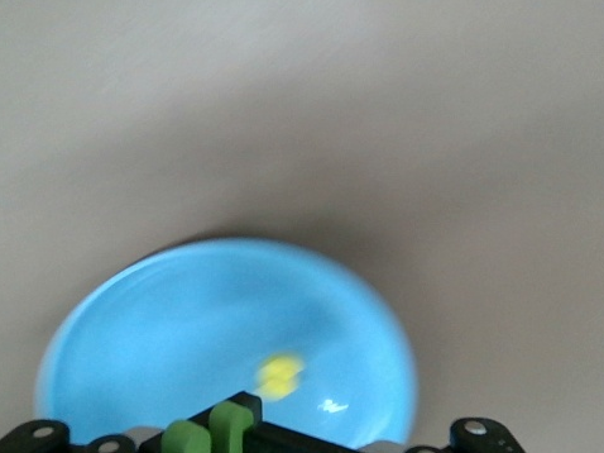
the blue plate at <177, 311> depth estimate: 26.3 centimetres
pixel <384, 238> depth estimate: 27.0 centimetres
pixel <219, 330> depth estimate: 27.0 centimetres
